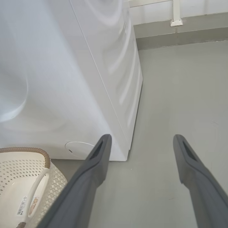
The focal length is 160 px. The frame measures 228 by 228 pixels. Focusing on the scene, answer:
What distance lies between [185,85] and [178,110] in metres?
0.14

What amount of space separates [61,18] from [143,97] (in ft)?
1.47

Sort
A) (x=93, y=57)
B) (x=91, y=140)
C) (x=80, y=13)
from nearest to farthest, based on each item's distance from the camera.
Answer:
(x=80, y=13) → (x=93, y=57) → (x=91, y=140)

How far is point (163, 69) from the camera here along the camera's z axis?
691mm

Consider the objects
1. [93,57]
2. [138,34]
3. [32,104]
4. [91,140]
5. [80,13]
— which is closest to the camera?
[80,13]

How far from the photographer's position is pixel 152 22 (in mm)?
884

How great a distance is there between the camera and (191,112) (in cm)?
49.1

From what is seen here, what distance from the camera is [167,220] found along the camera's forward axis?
32.0 centimetres

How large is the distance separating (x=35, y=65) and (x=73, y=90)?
62 millimetres

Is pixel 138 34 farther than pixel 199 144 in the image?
Yes

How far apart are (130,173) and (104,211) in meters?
0.11

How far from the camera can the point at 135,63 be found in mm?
534

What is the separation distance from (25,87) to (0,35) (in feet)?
0.28

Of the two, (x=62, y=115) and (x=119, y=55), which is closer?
(x=62, y=115)

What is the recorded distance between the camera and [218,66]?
0.60m

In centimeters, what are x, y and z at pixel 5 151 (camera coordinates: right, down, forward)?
(-28.8, 10.1, 45.2)

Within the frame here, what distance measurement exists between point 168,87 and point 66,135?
42.7cm

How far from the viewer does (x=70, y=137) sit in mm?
383

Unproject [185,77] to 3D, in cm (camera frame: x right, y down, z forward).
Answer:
(29.9, -15.6, 61.4)

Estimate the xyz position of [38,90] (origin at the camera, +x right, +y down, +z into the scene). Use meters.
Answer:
(-0.126, -0.039, 0.281)

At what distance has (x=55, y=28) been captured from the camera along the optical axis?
191 mm

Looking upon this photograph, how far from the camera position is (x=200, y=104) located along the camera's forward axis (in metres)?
0.50

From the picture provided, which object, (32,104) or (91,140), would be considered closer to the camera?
(32,104)
